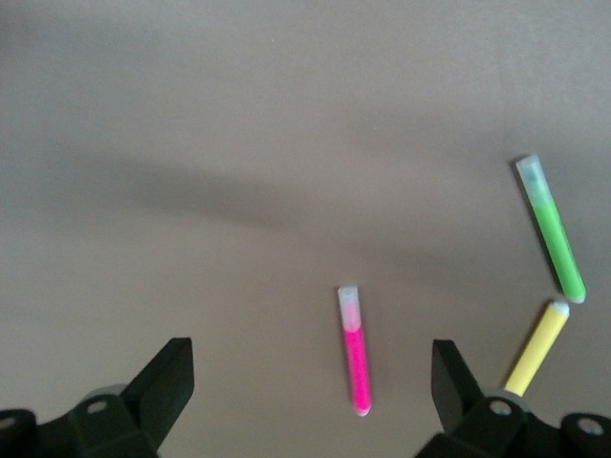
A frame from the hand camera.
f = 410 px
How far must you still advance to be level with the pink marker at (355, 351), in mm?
175 mm
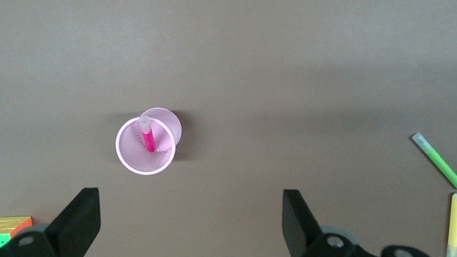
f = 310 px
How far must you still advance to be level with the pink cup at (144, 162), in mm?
336 mm
